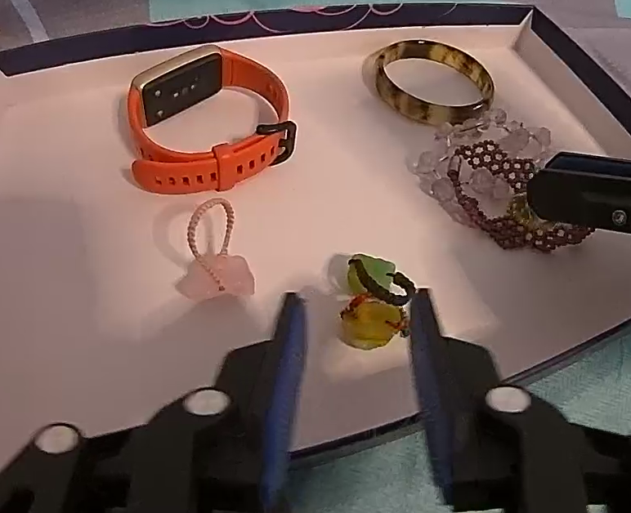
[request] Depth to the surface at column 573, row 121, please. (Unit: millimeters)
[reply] That's 235 mm.
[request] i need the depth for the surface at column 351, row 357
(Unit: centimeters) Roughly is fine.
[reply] 15 cm or so.
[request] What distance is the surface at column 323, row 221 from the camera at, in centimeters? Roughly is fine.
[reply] Estimated at 18 cm.
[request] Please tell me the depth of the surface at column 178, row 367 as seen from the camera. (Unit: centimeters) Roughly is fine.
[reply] It's roughly 15 cm from the lens.
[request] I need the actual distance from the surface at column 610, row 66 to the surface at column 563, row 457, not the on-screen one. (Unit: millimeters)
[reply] roughly 304 mm
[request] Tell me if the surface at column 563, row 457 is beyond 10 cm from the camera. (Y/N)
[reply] N
